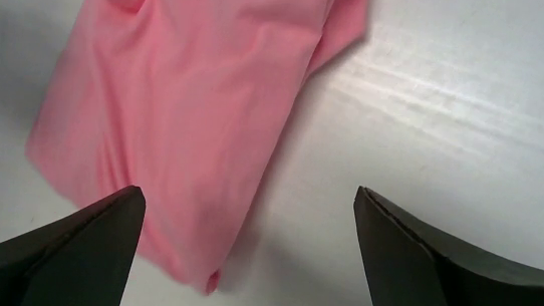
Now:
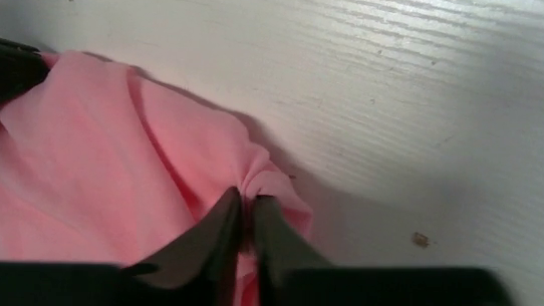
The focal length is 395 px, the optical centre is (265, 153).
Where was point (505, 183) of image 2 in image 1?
out of view
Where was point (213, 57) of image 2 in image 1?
out of view
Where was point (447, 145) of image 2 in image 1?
out of view
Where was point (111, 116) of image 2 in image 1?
out of view
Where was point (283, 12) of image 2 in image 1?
out of view
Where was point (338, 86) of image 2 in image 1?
out of view
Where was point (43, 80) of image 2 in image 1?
out of view
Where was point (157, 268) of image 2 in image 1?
on the gripper
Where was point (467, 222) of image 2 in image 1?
out of view
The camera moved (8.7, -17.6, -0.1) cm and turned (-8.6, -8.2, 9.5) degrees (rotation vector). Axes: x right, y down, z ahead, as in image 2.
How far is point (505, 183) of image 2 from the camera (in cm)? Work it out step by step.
Match in image 1: out of view, so can't triangulate
Depth ≈ 12.9 cm
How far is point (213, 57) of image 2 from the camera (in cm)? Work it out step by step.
Match in image 1: out of view, so can't triangulate
Depth ≈ 17.4 cm
